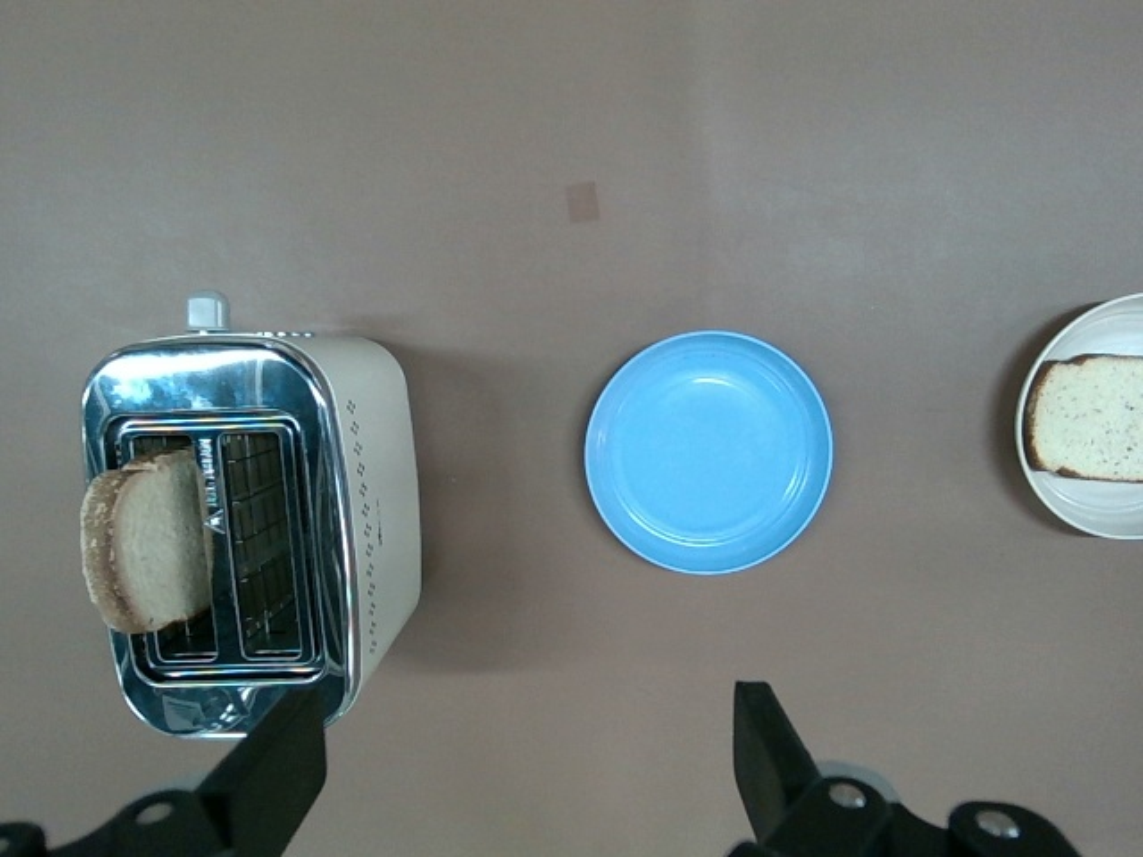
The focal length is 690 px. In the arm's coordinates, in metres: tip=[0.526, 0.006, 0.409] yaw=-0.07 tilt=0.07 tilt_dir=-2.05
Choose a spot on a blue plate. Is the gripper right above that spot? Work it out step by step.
Blue plate: at (708, 454)
Where the gripper would land: (579, 432)
Gap right in the picture ~ 0.106 m
Gap up in the picture ~ -0.019 m
Picture right, in the arm's axes = (cos(yaw), sin(yaw)) = (cos(-0.07), sin(-0.07)) = (0.998, -0.070)
Picture up, in the arm's axes = (-sin(yaw), cos(yaw)) = (0.070, 0.998)
Move = gap right * picture right + gap up * picture up = 0.106 * (0.998, -0.070) + (-0.019) * (0.070, 0.998) = (0.104, -0.026) m
Target = tip + move = (0.526, 0.006) + (0.104, -0.026) = (0.630, -0.020) m
Length of the move = sqrt(0.104**2 + (-0.026)**2) = 0.107 m
Lined up (within 0.02 m)? 0.107 >= 0.02, so no
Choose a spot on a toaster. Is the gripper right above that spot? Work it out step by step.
Toaster: at (295, 424)
Where the gripper would land: (579, 432)
Gap right in the picture ~ -0.158 m
Gap up in the picture ~ 0.036 m
Picture right, in the arm's axes = (cos(yaw), sin(yaw)) = (cos(-0.07), sin(-0.07)) = (0.998, -0.070)
Picture up, in the arm's axes = (-sin(yaw), cos(yaw)) = (0.070, 0.998)
Move = gap right * picture right + gap up * picture up = -0.158 * (0.998, -0.070) + 0.036 * (0.070, 0.998) = (-0.155, 0.047) m
Target = tip + move = (0.526, 0.006) + (-0.155, 0.047) = (0.371, 0.053) m
Length of the move = sqrt((-0.155)**2 + 0.047**2) = 0.162 m
Lined up (within 0.02 m)? 0.162 >= 0.02, so no
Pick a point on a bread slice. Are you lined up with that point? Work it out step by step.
Bread slice: at (145, 509)
Where the gripper would land: (579, 432)
Gap right in the picture ~ -0.237 m
Gap up in the picture ~ -0.008 m
Picture right, in the arm's axes = (cos(yaw), sin(yaw)) = (cos(-0.07), sin(-0.07)) = (0.998, -0.070)
Picture up, in the arm's axes = (-sin(yaw), cos(yaw)) = (0.070, 0.998)
Move = gap right * picture right + gap up * picture up = -0.237 * (0.998, -0.070) + (-0.008) * (0.070, 0.998) = (-0.237, 0.009) m
Target = tip + move = (0.526, 0.006) + (-0.237, 0.009) = (0.289, 0.015) m
Length of the move = sqrt((-0.237)**2 + 0.009**2) = 0.237 m
Lined up (within 0.02 m)? 0.237 >= 0.02, so no
